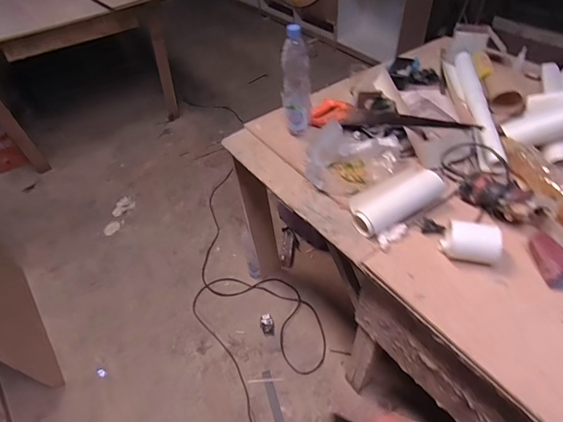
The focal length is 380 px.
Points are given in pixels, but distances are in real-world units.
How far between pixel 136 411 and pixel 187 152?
68.12 inches

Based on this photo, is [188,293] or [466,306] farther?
[188,293]

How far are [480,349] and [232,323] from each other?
3.879 ft

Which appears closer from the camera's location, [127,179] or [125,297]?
[125,297]

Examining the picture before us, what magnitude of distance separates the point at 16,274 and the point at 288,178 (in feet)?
5.65

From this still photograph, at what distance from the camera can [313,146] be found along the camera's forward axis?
111.3 cm

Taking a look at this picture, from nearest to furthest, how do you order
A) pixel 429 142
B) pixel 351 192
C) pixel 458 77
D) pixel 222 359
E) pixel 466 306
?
pixel 466 306 → pixel 351 192 → pixel 429 142 → pixel 458 77 → pixel 222 359

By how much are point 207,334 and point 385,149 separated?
1.14m

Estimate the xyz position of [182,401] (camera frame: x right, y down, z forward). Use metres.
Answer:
(-0.398, 0.764, 1.507)

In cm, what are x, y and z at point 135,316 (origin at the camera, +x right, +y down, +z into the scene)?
(-68.8, 49.9, 177.4)

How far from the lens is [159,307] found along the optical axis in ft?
5.88

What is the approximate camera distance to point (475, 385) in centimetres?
79.7

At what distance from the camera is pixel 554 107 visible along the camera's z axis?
1220 mm

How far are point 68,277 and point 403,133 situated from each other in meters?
1.80

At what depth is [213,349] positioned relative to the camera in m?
1.64

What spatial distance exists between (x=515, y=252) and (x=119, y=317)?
1.64 m

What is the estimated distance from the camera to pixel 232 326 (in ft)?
5.62

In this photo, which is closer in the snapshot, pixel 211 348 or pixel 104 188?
pixel 211 348

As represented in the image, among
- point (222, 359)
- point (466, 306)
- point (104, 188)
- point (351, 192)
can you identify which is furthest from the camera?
point (104, 188)

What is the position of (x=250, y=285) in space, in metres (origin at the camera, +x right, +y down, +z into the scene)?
(-0.151, 0.368, 1.852)

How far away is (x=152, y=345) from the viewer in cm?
167.9

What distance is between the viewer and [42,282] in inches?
76.69

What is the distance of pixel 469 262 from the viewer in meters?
0.86
